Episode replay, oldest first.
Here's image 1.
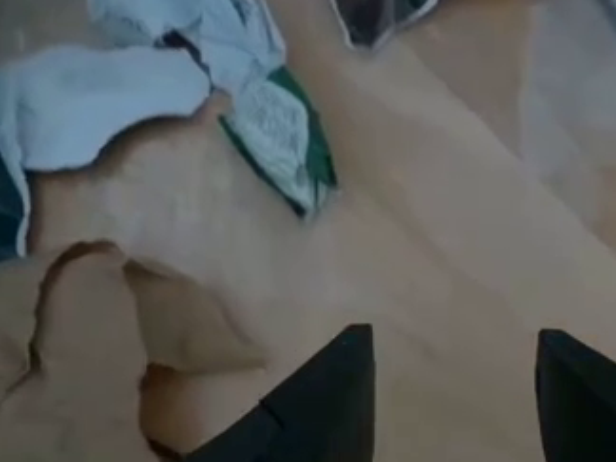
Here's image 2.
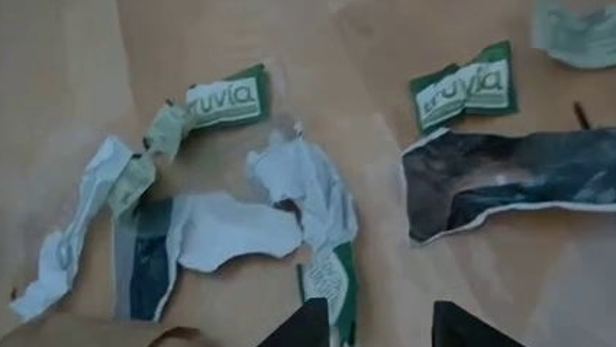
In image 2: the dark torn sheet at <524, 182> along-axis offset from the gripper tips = 3.8 inches
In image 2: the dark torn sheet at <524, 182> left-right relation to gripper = right
